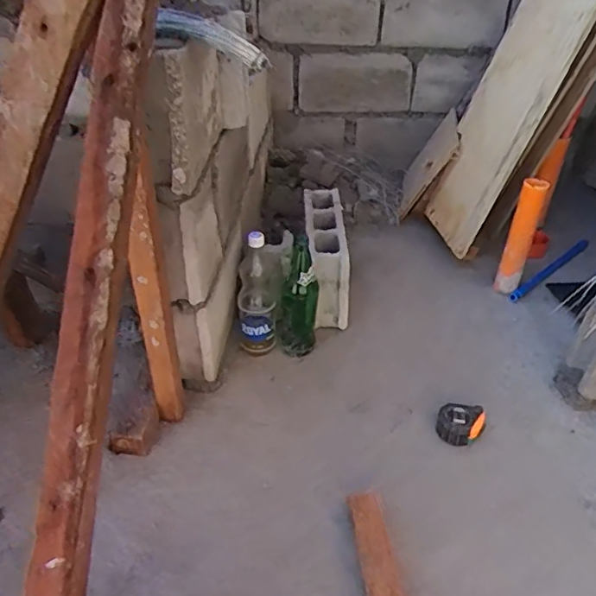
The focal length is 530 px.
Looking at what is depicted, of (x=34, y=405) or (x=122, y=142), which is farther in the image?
(x=34, y=405)

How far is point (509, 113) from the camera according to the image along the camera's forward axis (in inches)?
56.00

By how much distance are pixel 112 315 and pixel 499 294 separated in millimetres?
1116

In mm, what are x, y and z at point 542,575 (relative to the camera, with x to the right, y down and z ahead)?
(370, 421, 808)

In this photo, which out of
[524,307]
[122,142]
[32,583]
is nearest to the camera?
[32,583]

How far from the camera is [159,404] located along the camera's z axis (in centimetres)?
103.5

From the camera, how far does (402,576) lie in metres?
0.777

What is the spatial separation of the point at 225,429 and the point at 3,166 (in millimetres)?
601

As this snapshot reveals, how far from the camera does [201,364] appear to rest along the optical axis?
1.080 meters

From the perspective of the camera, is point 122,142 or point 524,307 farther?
point 524,307

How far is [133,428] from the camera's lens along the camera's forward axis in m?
0.998

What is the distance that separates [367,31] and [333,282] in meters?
1.148

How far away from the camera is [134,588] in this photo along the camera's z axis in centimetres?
79.9

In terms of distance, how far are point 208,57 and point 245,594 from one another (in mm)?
886

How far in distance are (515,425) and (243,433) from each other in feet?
1.768

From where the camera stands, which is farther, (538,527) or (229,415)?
(229,415)

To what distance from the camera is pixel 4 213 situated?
0.780 metres

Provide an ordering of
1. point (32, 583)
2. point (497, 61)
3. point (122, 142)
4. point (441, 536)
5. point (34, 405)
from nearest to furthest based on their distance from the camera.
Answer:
point (32, 583) → point (122, 142) → point (441, 536) → point (34, 405) → point (497, 61)

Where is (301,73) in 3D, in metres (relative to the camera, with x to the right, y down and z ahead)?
(0.011, -0.847, 2.013)

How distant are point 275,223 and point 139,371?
0.797 meters

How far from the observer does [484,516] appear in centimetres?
88.3

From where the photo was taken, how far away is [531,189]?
1.304m

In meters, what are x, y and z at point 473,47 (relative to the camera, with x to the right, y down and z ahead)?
(0.633, -0.904, 1.921)
